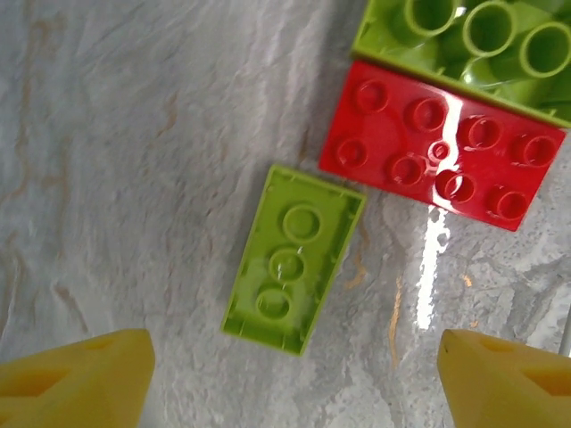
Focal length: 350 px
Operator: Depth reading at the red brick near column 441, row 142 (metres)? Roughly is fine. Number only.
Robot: 0.10
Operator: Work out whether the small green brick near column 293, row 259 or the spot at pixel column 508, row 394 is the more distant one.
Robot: small green brick near column 293, row 259
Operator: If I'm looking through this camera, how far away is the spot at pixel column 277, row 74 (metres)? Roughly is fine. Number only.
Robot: 0.11
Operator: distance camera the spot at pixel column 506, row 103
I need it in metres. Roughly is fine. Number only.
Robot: 0.09
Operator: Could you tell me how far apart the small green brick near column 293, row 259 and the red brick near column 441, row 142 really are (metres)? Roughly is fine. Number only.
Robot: 0.06
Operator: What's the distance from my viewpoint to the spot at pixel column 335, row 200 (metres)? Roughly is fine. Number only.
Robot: 0.11
